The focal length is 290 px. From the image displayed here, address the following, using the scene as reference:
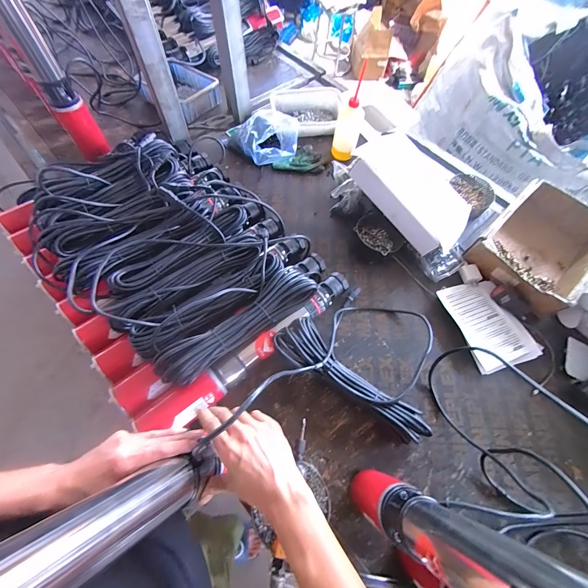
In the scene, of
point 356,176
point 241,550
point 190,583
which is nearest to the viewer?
point 190,583

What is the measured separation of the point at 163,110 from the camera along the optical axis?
811 millimetres

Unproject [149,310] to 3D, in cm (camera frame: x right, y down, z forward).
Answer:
(-30.0, 3.4, 59.3)

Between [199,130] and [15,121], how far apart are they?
2.109 ft

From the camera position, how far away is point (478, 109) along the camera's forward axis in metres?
1.396

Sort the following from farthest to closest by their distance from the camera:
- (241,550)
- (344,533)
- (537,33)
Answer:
(537,33) → (241,550) → (344,533)

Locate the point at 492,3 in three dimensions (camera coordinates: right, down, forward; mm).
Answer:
(1037, -1520, 1500)

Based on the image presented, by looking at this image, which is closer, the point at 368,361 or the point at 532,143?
the point at 368,361

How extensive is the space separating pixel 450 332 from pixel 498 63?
1492 millimetres

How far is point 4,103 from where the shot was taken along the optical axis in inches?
39.66

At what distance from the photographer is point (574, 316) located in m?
0.708

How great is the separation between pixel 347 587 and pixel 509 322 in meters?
0.688

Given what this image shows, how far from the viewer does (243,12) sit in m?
1.215

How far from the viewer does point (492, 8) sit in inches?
59.29

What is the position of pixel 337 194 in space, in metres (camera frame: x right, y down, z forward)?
(0.128, -0.293, 0.849)

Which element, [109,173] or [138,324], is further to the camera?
[109,173]

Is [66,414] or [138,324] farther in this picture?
[66,414]

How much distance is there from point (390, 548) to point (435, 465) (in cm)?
17.3

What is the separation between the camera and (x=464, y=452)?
0.606 m

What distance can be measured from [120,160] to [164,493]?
2.549ft

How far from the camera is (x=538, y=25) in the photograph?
154.0 centimetres

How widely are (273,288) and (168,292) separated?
218 mm

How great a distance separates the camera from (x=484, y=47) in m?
1.405
